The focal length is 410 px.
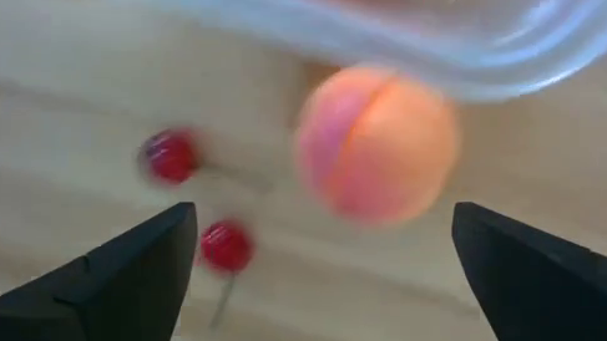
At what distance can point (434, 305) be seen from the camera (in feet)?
0.606

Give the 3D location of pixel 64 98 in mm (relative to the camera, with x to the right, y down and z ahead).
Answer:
(-110, -33, 182)

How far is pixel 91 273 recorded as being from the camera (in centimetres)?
6.6

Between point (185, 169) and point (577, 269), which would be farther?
point (185, 169)

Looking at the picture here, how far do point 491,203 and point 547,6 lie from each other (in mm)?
73

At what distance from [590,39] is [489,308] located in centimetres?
9.8

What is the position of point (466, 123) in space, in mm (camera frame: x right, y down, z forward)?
(61, -18, 150)

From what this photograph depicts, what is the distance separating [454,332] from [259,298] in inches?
3.63

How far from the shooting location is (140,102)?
0.175 metres

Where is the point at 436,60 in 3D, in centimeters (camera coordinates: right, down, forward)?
(4.8, -4.0, 14.4)

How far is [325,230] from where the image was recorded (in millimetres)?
181

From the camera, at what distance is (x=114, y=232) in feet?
0.677

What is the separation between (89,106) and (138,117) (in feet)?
0.082

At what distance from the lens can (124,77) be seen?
0.172m

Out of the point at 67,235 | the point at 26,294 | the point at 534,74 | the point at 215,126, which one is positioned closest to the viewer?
the point at 26,294

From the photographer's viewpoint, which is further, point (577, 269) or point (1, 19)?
point (1, 19)

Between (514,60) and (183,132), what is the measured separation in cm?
13.2

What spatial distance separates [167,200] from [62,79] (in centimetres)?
7.2

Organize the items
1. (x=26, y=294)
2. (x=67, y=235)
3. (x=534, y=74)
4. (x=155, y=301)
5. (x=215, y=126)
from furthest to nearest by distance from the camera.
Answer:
(x=67, y=235), (x=215, y=126), (x=534, y=74), (x=155, y=301), (x=26, y=294)

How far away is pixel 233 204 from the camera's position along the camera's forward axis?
0.185 meters

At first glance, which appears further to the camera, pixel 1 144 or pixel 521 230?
pixel 1 144

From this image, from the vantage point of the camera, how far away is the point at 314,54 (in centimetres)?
15.2

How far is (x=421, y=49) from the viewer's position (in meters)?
0.143
